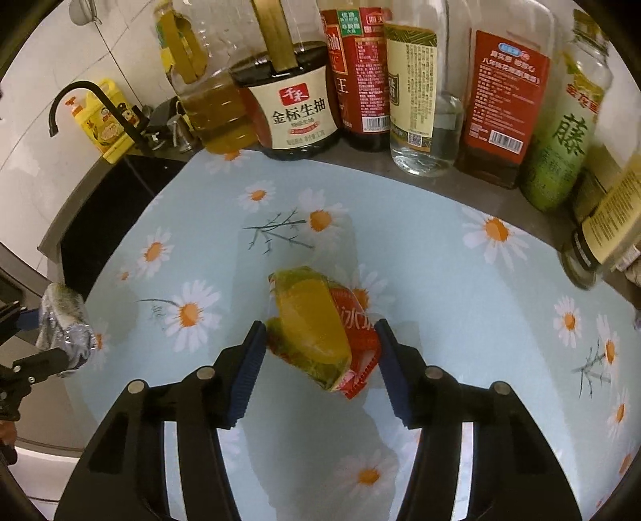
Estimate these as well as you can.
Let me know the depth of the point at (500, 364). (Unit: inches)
Approximately 5 in.
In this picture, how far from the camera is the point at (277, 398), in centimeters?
14 cm from the camera.
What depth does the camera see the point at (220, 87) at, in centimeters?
The point at (220, 87) sits about 21 cm away.
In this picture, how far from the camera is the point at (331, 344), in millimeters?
The point at (331, 344) sits about 106 mm away.
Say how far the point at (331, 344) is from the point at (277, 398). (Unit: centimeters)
About 7 cm, straight-line.
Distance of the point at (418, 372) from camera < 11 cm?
Yep.
